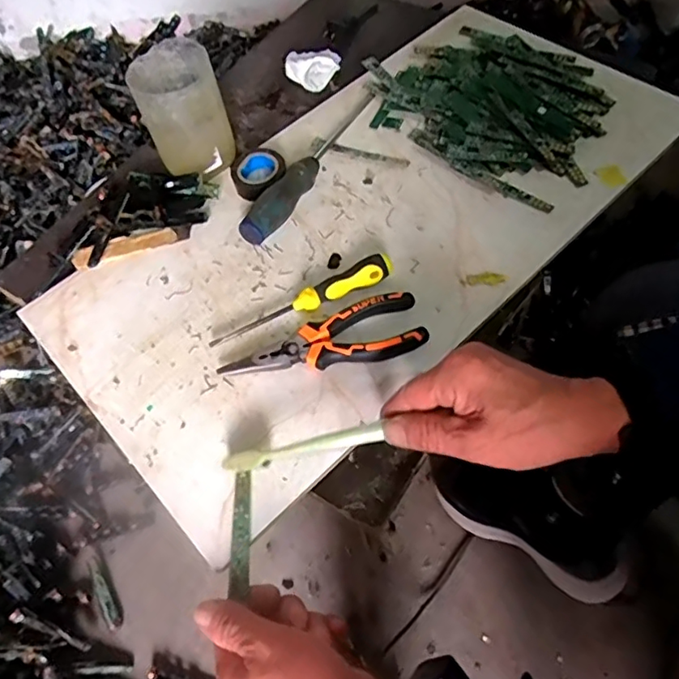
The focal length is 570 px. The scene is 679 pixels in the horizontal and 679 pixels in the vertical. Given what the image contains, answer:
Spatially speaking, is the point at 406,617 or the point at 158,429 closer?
the point at 158,429

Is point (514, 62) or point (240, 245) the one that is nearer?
point (240, 245)

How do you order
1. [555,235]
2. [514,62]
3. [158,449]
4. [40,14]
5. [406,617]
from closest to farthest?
[158,449]
[555,235]
[514,62]
[406,617]
[40,14]

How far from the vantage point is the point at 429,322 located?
0.454 metres

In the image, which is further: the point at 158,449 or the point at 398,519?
the point at 398,519

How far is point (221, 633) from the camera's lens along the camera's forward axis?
327 mm

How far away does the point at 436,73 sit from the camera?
23.16 inches

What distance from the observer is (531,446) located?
0.317 m

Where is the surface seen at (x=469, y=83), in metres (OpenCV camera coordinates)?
(0.127, -0.251, 0.554)

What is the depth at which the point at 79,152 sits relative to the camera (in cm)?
113.8

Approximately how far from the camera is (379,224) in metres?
0.510

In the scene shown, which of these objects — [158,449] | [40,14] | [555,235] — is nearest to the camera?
[158,449]

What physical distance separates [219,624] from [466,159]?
0.431 m

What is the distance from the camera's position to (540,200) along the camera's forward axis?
0.502 m

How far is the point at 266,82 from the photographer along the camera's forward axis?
0.634 metres

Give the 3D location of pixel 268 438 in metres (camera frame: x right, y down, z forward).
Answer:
(-0.051, 0.072, 0.412)

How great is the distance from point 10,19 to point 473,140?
1.180 metres

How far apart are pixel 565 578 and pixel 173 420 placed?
52.7 cm

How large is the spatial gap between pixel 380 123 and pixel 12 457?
72.6cm

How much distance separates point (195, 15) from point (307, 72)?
2.636 feet

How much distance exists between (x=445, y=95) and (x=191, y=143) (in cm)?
25.2

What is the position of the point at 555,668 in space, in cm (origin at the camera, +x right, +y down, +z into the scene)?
(26.4, 40.2, 69.3)

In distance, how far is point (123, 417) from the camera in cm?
42.5
